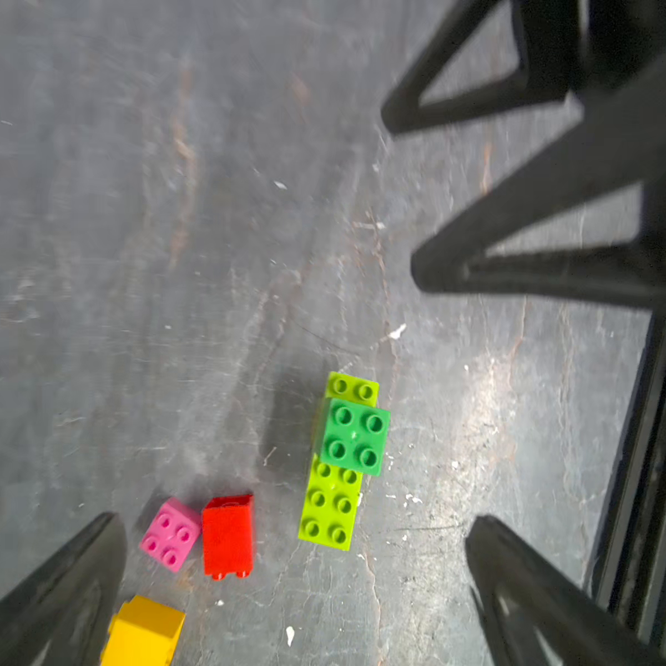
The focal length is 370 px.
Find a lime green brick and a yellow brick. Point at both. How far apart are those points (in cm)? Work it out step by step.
Lime green brick: at (333, 493), depth ~ 22.5 cm
Yellow brick: at (144, 630), depth ~ 23.8 cm
Gap across the image ~ 14.7 cm
Depth gap = 23.8 - 22.5 = 1.3 cm
Straight-line distance = sqrt(gap across the image**2 + depth gap**2) = sqrt(14.7**2 + 1.3**2) = 14.8 cm
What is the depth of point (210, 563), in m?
0.243
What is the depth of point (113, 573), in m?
0.089
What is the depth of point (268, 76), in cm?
33.3
